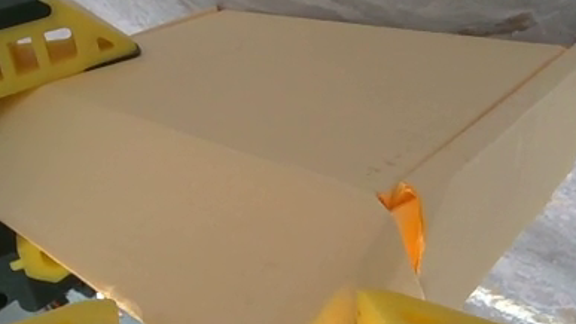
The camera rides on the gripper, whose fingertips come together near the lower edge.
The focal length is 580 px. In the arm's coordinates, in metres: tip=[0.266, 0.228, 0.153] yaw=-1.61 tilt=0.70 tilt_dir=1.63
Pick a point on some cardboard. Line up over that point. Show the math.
Cardboard: pixel (204, 176)
Where the gripper would land: (234, 322)
Error right in the image ≈ -0.026 m
Error up in the image ≈ 0.004 m
Image right, in the arm's axes = (cos(yaw), sin(yaw)) = (cos(-1.61), sin(-1.61)) = (-0.039, -0.999)
Image up, in the arm's axes = (-sin(yaw), cos(yaw)) = (0.999, -0.039)
Move = error right * image right + error up * image up = -0.026 * (-0.039, -0.999) + 0.004 * (0.999, -0.039) = (0.005, 0.026) m
Target = tip + move = (0.266, 0.228) + (0.005, 0.026) = (0.271, 0.254) m
Length of the move = sqrt(0.005^2 + 0.026^2) = 0.026 m
Lined up before moving (within 0.02 m)? 0.026 >= 0.02, so no
